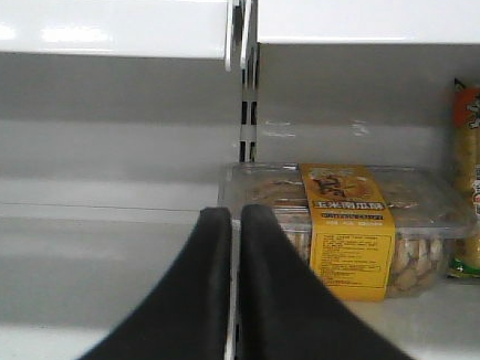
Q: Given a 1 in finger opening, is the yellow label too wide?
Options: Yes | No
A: Yes
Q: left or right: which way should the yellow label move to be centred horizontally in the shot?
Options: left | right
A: left
